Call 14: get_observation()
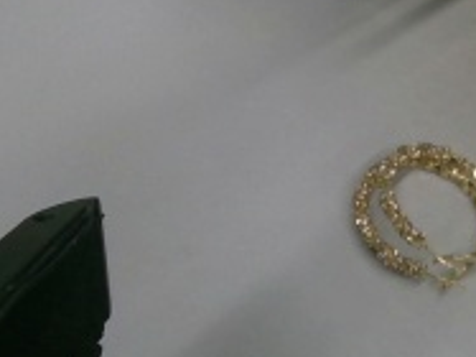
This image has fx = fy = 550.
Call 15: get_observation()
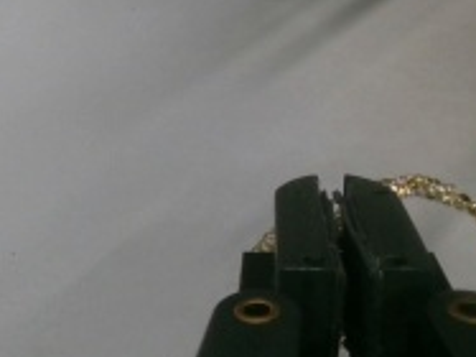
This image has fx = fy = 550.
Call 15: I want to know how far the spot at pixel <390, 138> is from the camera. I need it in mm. 162 mm
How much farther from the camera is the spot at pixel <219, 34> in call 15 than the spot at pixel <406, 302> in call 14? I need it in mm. 30 mm
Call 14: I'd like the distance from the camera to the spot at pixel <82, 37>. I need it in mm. 213 mm
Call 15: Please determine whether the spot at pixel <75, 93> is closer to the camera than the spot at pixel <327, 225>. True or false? false
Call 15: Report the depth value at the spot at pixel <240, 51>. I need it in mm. 180 mm
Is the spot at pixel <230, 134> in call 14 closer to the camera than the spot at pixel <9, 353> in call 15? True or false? false
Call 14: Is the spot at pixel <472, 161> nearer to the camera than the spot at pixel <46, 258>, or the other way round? the spot at pixel <46, 258>
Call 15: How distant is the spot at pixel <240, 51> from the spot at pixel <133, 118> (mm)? 41 mm
